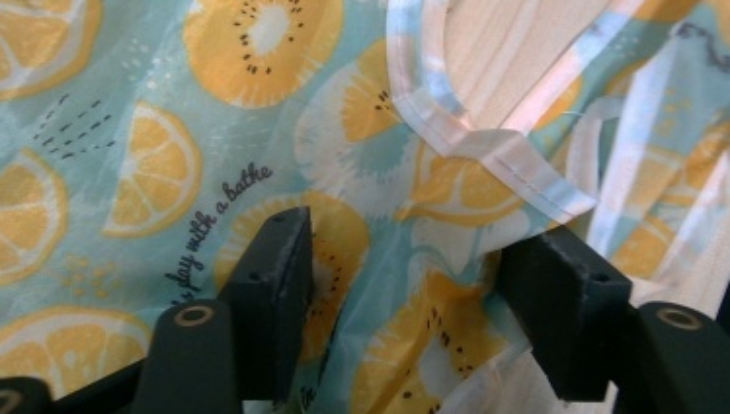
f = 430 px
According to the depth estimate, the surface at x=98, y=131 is ten centimetres from the camera.
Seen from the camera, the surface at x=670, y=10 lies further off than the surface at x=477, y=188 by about three centimetres.
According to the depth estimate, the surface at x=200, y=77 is eleven centimetres from the camera.
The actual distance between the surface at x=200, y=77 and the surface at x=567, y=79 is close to ten centimetres.
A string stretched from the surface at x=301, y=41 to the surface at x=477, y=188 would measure six centimetres.
